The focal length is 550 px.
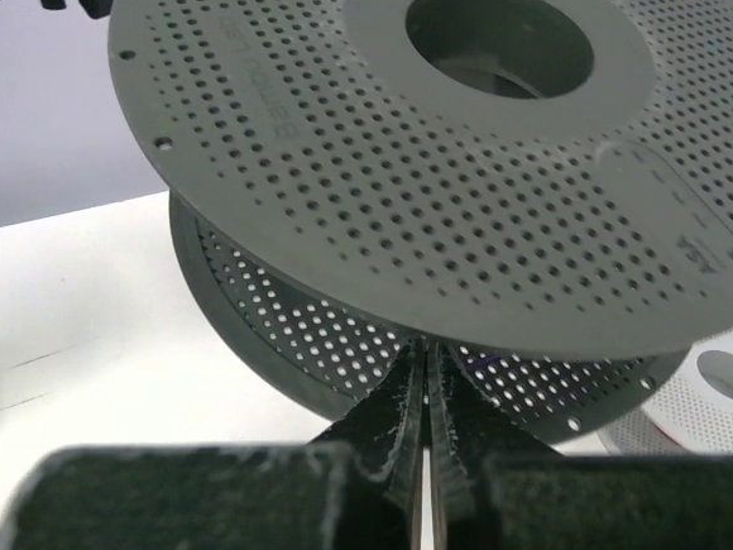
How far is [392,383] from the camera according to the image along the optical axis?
0.350 ft

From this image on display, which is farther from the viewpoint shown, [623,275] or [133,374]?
[133,374]

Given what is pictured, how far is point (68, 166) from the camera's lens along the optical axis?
670 millimetres

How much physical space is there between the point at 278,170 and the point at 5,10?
593 millimetres

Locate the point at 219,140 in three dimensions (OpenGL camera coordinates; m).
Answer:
(-0.029, 0.027, -0.115)

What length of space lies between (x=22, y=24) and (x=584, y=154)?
2.052 ft

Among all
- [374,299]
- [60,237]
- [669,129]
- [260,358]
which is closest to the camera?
[374,299]

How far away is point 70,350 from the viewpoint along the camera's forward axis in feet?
1.583

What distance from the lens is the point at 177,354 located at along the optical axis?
0.485 meters

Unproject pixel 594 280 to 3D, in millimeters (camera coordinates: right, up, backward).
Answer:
(45, -1, -104)

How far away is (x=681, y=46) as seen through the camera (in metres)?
0.151

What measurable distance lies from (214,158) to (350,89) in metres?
0.036

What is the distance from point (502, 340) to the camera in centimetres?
9.6

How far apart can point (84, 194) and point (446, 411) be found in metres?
0.703

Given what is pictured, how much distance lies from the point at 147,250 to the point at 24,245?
0.379ft

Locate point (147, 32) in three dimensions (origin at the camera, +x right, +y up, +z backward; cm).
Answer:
(-4.9, 5.5, -13.2)

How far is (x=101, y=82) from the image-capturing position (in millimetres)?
635

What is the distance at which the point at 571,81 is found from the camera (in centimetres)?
15.7

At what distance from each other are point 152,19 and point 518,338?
112mm

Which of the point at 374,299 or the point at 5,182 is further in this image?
the point at 5,182

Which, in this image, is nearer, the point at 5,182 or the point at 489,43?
the point at 489,43

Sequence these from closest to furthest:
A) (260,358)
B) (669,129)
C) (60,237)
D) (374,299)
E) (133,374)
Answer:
(374,299) < (669,129) < (260,358) < (133,374) < (60,237)

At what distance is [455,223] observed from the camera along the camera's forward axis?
0.109 meters
